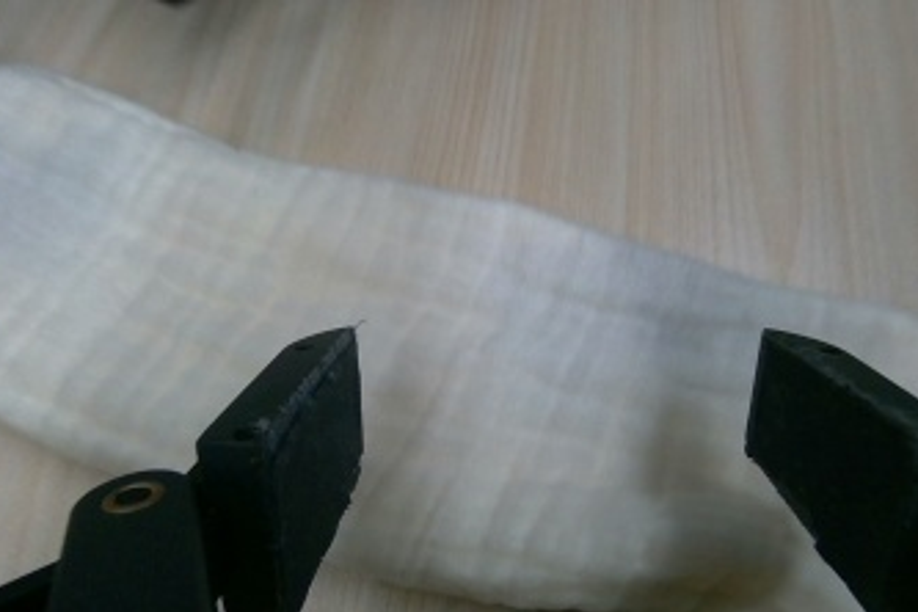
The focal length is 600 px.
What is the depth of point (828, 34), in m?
0.178
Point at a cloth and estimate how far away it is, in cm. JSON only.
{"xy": [472, 401], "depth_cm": 12.8}
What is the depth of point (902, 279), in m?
0.145
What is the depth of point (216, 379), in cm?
12.7
